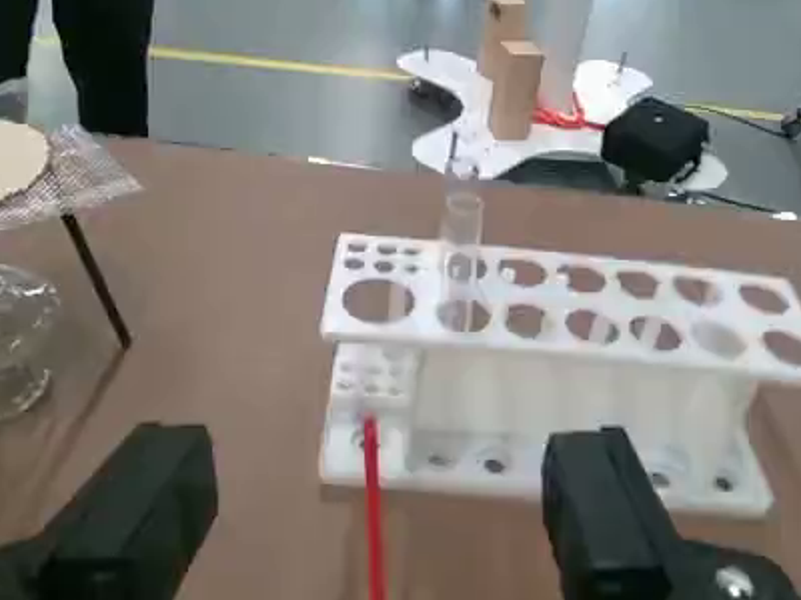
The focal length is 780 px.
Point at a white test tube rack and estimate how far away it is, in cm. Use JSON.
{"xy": [577, 343], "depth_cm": 32.6}
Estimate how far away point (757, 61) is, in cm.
323.8
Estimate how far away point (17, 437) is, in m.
0.37
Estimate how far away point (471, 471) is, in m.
0.37
